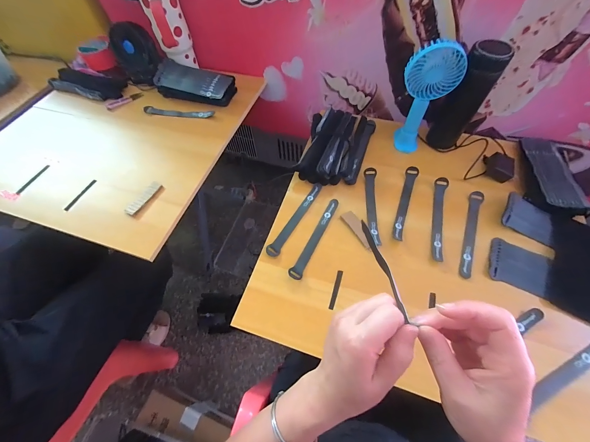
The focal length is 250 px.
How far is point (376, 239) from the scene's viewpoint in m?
0.482

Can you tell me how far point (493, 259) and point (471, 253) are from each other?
0.036 meters

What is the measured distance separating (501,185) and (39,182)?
1054 millimetres

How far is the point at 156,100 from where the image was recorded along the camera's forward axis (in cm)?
72.9

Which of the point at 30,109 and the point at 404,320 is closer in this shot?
the point at 404,320

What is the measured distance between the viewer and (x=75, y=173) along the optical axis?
58.4 cm

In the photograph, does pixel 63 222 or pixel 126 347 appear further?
pixel 126 347

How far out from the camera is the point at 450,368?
0.617ft

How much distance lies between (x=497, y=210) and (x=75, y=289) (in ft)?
3.071

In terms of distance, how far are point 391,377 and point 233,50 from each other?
0.899 metres

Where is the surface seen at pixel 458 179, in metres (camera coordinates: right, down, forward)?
(0.364, -0.092, 0.550)

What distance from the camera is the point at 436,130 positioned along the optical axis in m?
0.623

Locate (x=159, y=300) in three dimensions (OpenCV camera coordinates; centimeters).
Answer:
(-37.5, 22.0, 68.6)

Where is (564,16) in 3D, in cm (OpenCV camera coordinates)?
(51.3, -38.9, 47.1)

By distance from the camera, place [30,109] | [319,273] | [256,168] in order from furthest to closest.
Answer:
1. [256,168]
2. [30,109]
3. [319,273]

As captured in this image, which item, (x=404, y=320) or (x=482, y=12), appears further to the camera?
(x=482, y=12)

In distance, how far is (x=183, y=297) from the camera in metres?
0.954

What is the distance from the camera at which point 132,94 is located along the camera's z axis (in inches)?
29.94

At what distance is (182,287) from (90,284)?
0.425m

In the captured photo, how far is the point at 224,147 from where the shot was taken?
60.7 cm

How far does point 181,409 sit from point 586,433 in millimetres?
837

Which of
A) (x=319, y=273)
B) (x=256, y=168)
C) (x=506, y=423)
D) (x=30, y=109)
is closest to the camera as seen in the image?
(x=506, y=423)

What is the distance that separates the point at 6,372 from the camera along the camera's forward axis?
435mm
